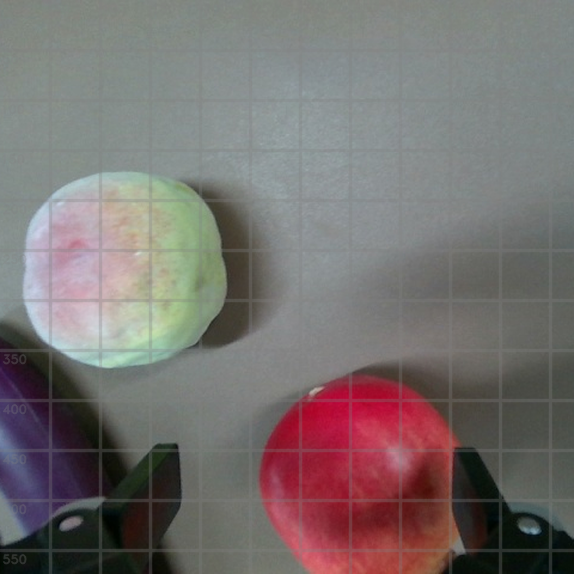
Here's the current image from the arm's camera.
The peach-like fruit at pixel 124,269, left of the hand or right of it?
Left
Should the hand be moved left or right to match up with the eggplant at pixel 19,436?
Left
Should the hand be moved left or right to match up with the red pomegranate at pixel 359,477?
Right
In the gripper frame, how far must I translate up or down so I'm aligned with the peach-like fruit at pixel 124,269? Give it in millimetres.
Up 67 mm
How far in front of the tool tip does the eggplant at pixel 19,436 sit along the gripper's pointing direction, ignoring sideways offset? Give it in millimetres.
47 mm
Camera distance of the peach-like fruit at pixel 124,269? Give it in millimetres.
158 mm
